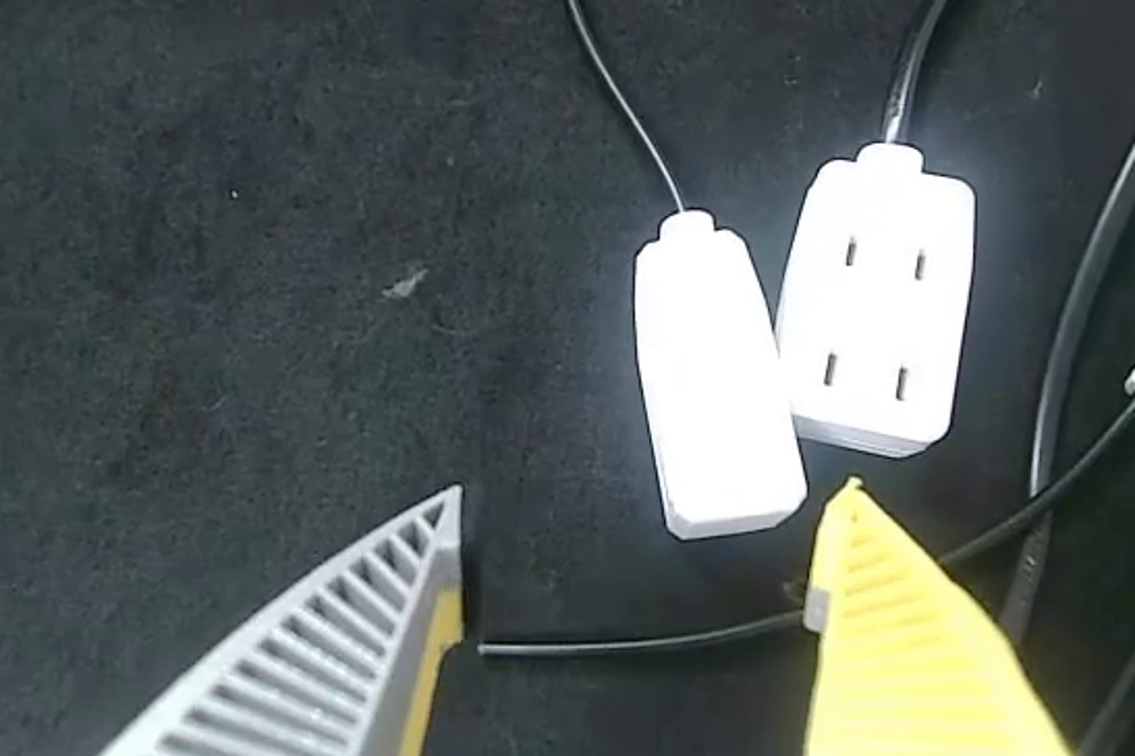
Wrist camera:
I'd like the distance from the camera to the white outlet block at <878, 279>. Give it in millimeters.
157 mm
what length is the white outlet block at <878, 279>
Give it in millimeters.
55 mm
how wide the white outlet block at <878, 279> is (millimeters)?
29 mm
